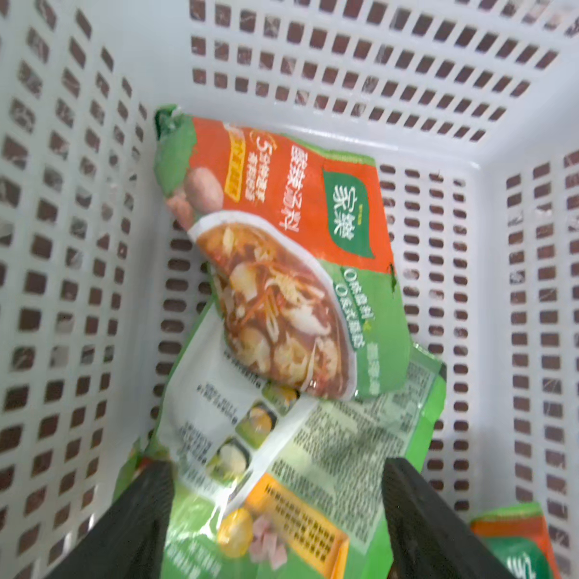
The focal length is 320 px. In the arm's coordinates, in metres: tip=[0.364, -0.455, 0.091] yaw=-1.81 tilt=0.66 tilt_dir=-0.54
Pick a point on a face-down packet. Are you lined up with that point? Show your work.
Face-down packet: pixel (265, 450)
Spot straight below the gripper: (254, 433)
Gap right in the picture: about 0.005 m
Gap up in the picture: about -0.008 m
Picture right, in the arm's axes = (cos(yaw), sin(yaw)) = (cos(-1.81), sin(-1.81)) = (-0.237, -0.972)
Picture up, in the arm's axes = (-sin(yaw), cos(yaw)) = (0.972, -0.237)
Move = gap right * picture right + gap up * picture up = 0.005 * (-0.237, -0.972) + (-0.008) * (0.972, -0.237) = (-0.009, -0.003) m
Goal = tip + move = (0.364, -0.455) + (-0.009, -0.003) = (0.355, -0.458) m
Distance to move = sqrt((-0.009)^2 + (-0.003)^2) = 0.009 m
Lined up (within 0.02 m)? 0.009 < 0.02, so yes
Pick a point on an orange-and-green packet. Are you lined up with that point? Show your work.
Orange-and-green packet: pixel (280, 261)
Spot straight below the gripper: (254, 433)
Gap right in the picture: about 0.011 m
Gap up in the picture: about 0.070 m
Picture right, in the arm's axes = (cos(yaw), sin(yaw)) = (cos(-1.81), sin(-1.81)) = (-0.237, -0.972)
Picture up, in the arm's axes = (-sin(yaw), cos(yaw)) = (0.972, -0.237)
Move = gap right * picture right + gap up * picture up = 0.011 * (-0.237, -0.972) + 0.070 * (0.972, -0.237) = (0.065, -0.027) m
Goal = tip + move = (0.364, -0.455) + (0.065, -0.027) = (0.429, -0.482) m
Distance to move = sqrt(0.065^2 + (-0.027)^2) = 0.070 m
Lined up (within 0.02 m)? 0.070 >= 0.02, so no
